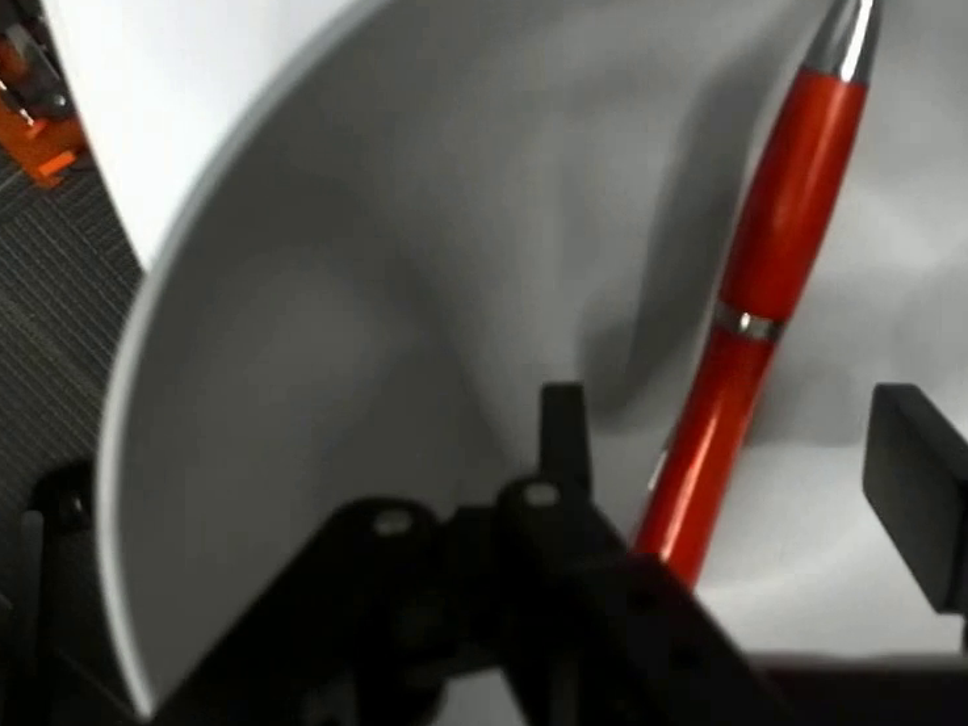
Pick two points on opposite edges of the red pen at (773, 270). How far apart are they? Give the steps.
Actual size ≈ 1.2 cm
Edges: (729, 255), (805, 282)
Size in the image = √((805 − 729)² + (282 − 255)²) = 81 px
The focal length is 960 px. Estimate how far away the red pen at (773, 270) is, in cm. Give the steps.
Distance from the camera = focal length × actual size / size in the image = 960 × 1.2 / 81 = 14.2 cm
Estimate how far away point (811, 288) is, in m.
0.173
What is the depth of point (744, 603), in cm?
19.6
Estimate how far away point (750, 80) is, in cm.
14.6
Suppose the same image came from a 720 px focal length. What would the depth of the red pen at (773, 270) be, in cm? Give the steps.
Distance from the camera = focal length × actual size / size in the image = 720 × 1.2 / 81 = 10.7 cm
